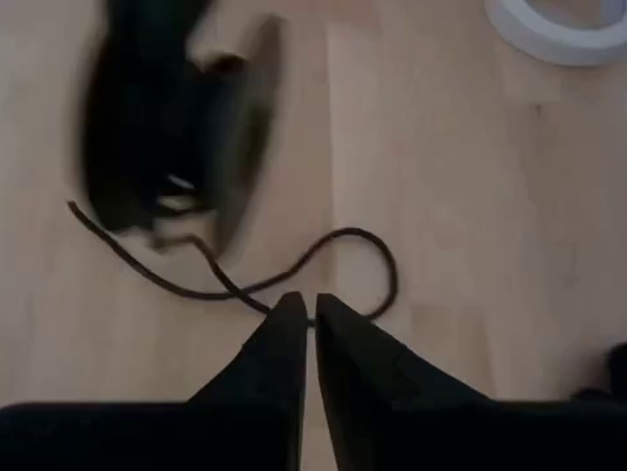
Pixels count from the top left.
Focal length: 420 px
Seen from the wrist camera, the white tape roll is offset from the fingertips by 204 mm to the right.
To be level with the white tape roll, the gripper must still advance 242 mm.
